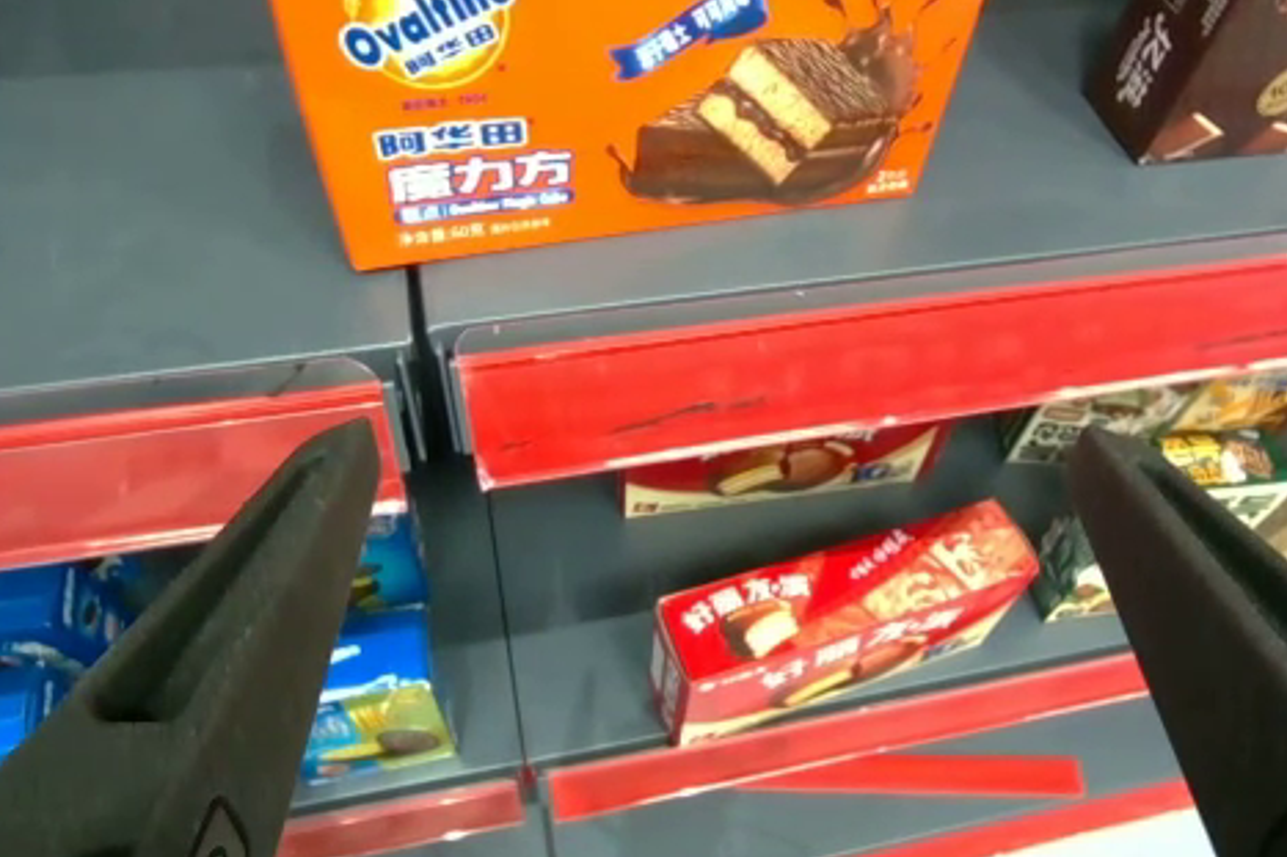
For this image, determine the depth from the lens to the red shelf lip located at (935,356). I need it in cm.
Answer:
27.6 centimeters.
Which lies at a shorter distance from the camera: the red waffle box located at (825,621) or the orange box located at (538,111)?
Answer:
The orange box.
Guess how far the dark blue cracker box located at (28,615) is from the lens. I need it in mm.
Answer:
474 millimeters.
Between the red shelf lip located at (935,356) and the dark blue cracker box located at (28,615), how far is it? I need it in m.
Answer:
0.477 meters.
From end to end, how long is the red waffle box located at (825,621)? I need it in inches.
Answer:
10.1 inches.
